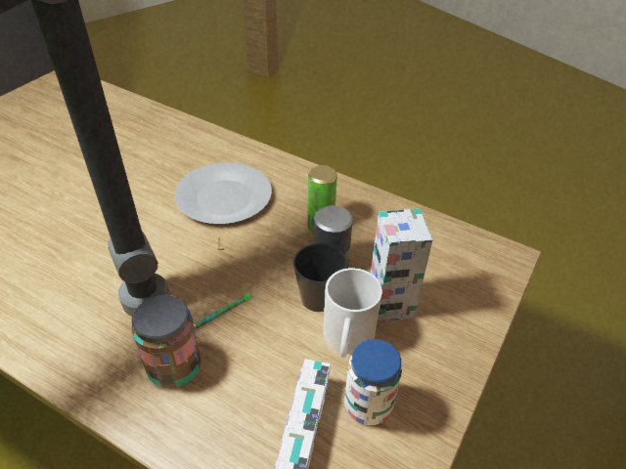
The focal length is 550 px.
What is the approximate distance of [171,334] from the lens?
755mm

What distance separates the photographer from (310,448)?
72.6 centimetres

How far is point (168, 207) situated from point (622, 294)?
1599mm

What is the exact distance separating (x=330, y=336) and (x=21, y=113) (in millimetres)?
981

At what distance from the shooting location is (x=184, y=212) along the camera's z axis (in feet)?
3.58

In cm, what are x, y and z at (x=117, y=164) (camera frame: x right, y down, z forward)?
(-25.7, -9.2, 74.2)

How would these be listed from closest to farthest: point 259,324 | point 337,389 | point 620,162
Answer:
point 337,389
point 259,324
point 620,162

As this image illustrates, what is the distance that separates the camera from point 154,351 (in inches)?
30.14

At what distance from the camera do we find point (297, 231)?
108.7 cm

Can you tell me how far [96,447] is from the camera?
1.49 meters

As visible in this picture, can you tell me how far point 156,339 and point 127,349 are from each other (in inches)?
6.42

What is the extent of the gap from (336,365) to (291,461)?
7.44 inches

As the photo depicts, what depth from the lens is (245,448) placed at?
0.77m

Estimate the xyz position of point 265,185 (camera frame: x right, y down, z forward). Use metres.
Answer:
(-0.099, -0.103, 1.160)

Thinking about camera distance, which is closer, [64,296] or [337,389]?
[337,389]

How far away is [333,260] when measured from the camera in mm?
942

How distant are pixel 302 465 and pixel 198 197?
2.015 ft

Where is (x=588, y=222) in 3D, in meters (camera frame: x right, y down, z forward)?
(1.101, -0.049, 2.164)

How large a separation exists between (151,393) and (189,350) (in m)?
0.10

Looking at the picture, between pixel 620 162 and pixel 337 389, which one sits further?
pixel 620 162

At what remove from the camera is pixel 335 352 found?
887mm

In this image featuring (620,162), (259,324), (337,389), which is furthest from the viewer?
(620,162)
